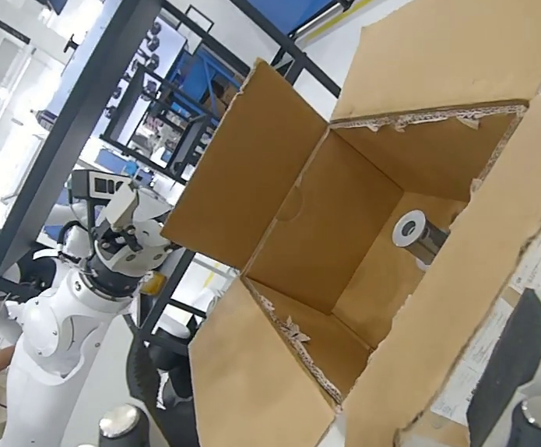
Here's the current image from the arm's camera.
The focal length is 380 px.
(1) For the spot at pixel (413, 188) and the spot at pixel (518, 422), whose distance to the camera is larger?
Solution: I'd go with the spot at pixel (413, 188).
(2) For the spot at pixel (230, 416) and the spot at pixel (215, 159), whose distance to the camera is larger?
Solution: I'd go with the spot at pixel (215, 159).
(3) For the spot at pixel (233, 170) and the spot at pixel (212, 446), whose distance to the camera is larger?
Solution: I'd go with the spot at pixel (233, 170).
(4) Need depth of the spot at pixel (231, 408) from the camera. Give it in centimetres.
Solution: About 32.3 cm from the camera.
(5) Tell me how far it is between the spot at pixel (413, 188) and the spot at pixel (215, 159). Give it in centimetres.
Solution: Around 26.4 cm, point to point.
